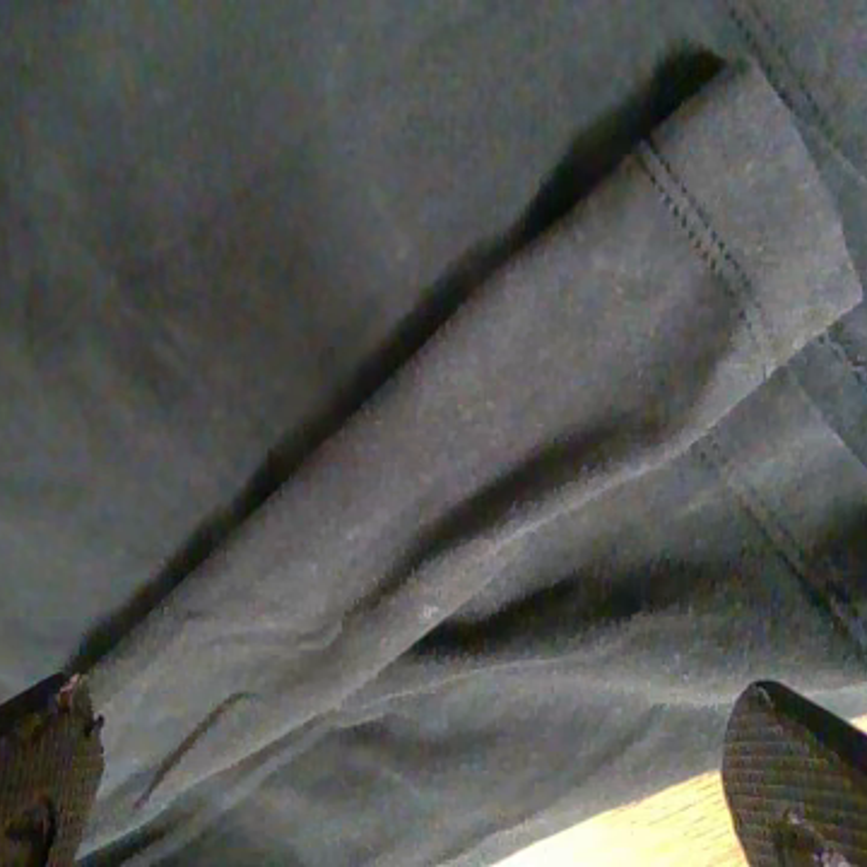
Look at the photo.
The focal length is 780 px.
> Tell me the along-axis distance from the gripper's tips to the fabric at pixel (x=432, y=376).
9 cm more.
